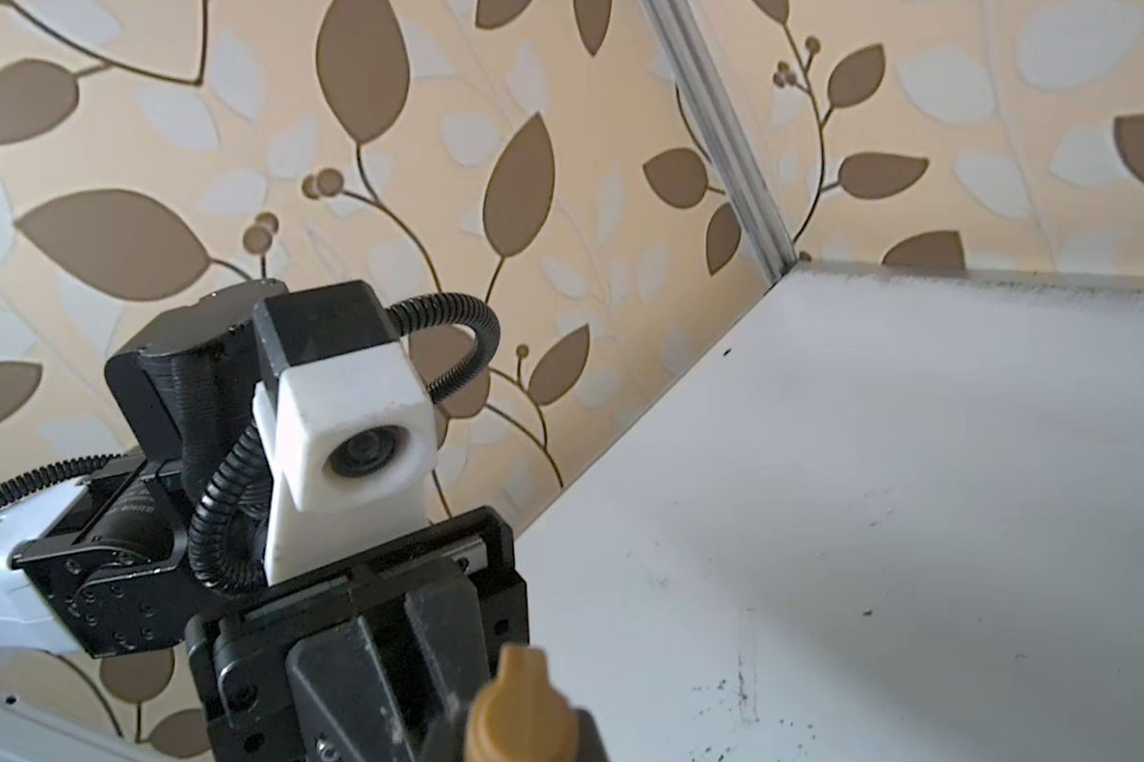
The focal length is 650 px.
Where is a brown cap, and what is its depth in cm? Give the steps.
Pixel: (526, 726)
Edges: (469, 722), (577, 742)
Apparent size = sqrt((577 - 469)**2 + (742 - 722)**2) = 110 px
Actual size ~ 1.3 cm
Distance from the camera = focal length * actual size / apparent size = 650 * 1.3 / 110 = 7.7 cm
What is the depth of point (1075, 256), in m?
0.570
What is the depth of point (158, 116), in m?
0.602
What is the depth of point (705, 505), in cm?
60.9
